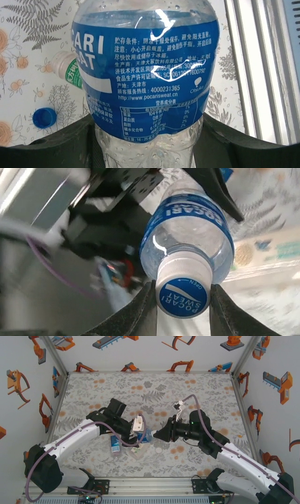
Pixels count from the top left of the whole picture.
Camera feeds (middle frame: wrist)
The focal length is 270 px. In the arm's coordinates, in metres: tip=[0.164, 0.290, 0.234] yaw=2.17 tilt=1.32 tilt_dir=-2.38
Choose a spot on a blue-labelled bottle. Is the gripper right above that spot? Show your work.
Blue-labelled bottle: at (186, 231)
Where the gripper would land: (185, 288)
Gap right in the picture ≈ 0.001 m
Gap up in the picture ≈ 0.035 m
Picture right, in the arm's axes = (cos(yaw), sin(yaw)) = (cos(2.17), sin(2.17)) = (-0.564, 0.826)
Picture up, in the arm's axes = (-sin(yaw), cos(yaw)) = (-0.826, -0.564)
Move = gap right * picture right + gap up * picture up = 0.001 * (-0.564, 0.826) + 0.035 * (-0.826, -0.564) = (-0.029, -0.019) m
Target = tip + move = (0.164, 0.290) + (-0.029, -0.019) = (0.135, 0.271) m
Length of the move = sqrt((-0.029)^2 + (-0.019)^2) = 0.035 m
Lined up (within 0.02 m)? 0.035 >= 0.02, so no
